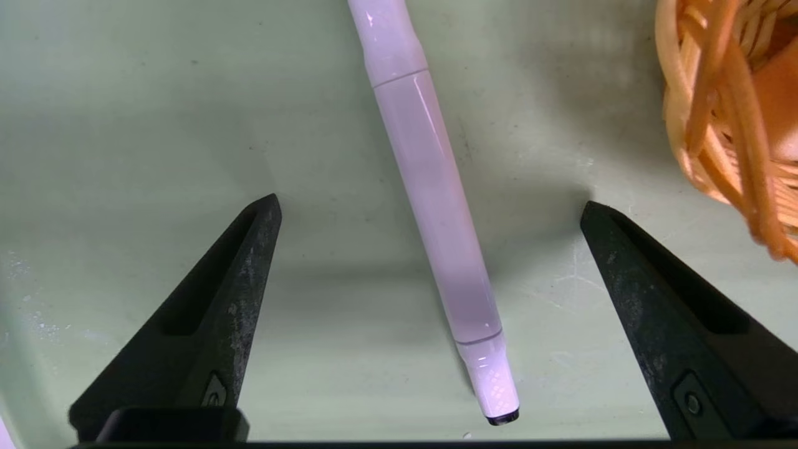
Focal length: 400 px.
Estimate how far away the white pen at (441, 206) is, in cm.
11.3
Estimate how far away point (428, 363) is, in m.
0.14
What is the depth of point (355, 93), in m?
0.12
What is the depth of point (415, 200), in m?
0.11
